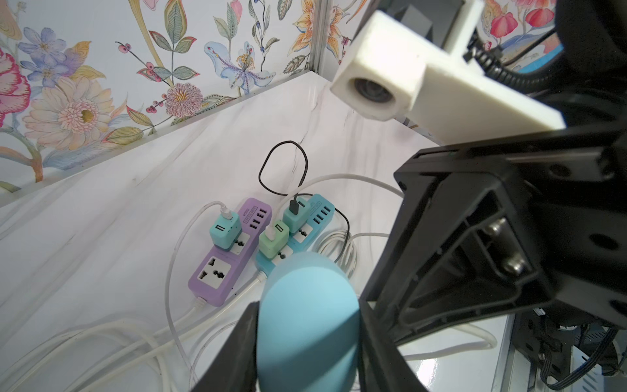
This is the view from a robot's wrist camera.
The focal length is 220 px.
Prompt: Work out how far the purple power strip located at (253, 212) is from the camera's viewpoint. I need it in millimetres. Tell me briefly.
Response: The purple power strip located at (253, 212) is at a depth of 369 mm.

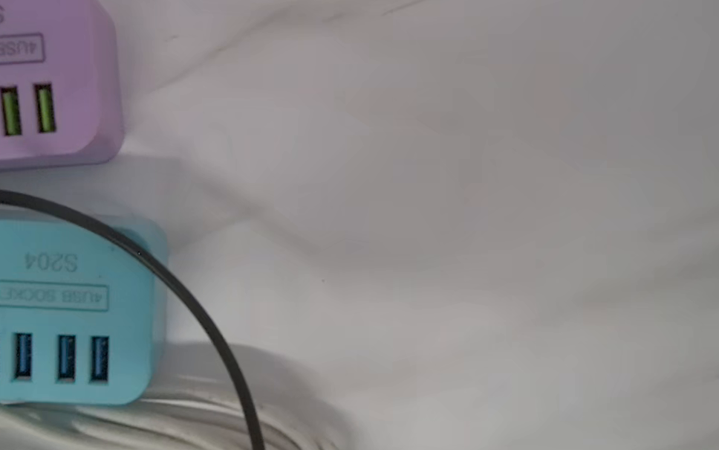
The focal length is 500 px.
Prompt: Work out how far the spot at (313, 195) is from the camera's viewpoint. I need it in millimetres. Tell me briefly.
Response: The spot at (313, 195) is at a depth of 169 mm.

